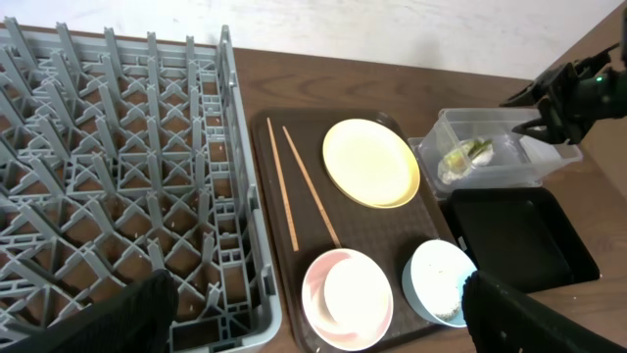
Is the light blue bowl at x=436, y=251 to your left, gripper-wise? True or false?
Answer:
False
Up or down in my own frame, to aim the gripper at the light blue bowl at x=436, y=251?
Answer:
Down
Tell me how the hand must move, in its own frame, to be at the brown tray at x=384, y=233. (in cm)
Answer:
11.1 centimetres right / 23.4 centimetres down / 34.8 centimetres forward
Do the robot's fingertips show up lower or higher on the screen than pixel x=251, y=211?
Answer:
Lower
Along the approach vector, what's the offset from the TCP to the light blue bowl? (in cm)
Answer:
32.0 centimetres
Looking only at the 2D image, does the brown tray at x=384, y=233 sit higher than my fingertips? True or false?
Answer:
True
